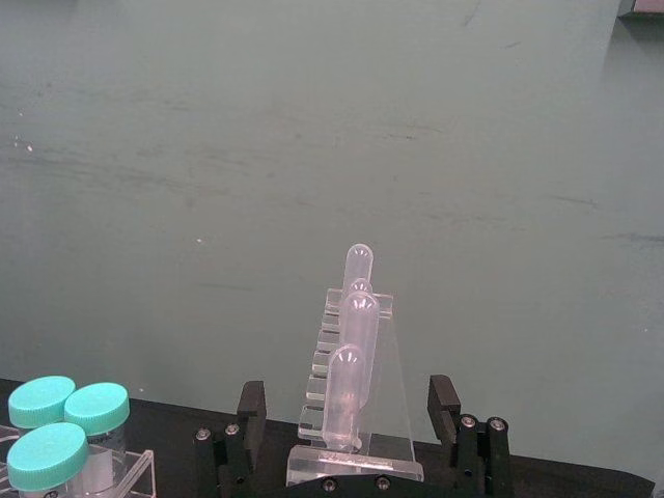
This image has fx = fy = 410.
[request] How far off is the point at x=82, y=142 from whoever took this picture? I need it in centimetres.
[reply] 71.9 centimetres
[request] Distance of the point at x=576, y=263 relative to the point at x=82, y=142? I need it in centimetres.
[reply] 88.0 centimetres
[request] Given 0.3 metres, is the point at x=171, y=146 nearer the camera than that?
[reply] Nope
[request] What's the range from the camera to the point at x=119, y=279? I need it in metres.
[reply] 0.795 metres
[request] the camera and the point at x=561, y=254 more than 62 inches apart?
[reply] Nope
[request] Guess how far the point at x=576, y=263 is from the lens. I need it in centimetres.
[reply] 68.3 centimetres
